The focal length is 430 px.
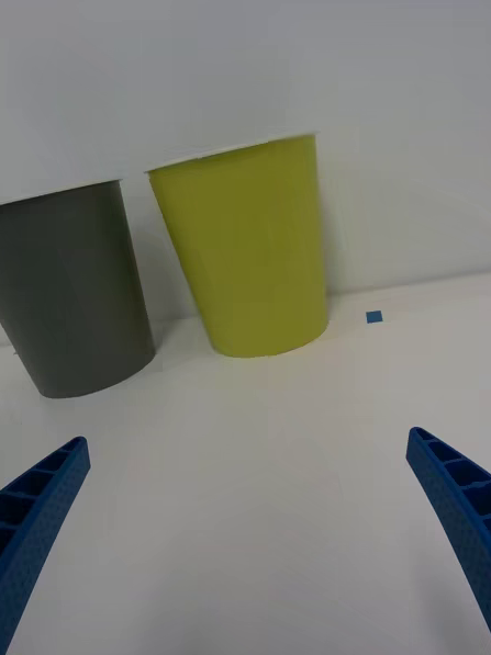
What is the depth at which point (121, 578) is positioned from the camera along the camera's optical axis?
0.260 meters

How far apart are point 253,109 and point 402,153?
206 mm

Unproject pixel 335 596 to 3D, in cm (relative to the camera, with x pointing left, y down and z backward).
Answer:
(-4.6, 13.8, -22.1)

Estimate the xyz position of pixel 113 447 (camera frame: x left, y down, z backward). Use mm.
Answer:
(121, 110, -396)

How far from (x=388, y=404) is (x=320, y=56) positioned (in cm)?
43.4

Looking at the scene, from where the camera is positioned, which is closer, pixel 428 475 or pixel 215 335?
pixel 428 475

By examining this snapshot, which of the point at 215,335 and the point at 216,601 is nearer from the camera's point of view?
the point at 216,601

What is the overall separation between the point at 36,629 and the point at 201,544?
0.099 meters

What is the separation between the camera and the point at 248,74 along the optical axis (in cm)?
54.4

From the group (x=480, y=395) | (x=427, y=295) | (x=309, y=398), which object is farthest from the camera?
(x=427, y=295)

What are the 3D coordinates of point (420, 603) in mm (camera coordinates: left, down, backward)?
(-84, 134, -208)

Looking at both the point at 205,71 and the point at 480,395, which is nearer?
the point at 480,395

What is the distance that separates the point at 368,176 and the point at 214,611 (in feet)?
1.751

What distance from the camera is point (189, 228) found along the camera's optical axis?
455 millimetres

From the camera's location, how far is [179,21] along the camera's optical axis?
0.529m

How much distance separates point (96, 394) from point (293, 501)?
309mm

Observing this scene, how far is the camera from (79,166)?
0.630 metres

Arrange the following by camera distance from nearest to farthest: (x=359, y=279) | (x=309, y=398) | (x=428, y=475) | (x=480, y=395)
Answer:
(x=428, y=475) → (x=480, y=395) → (x=309, y=398) → (x=359, y=279)

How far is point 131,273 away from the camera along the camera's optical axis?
1.736ft

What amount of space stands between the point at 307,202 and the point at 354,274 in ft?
0.698

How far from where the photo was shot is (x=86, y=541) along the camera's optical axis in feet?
0.968

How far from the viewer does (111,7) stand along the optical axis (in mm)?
534

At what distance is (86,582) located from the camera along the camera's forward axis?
26.3cm
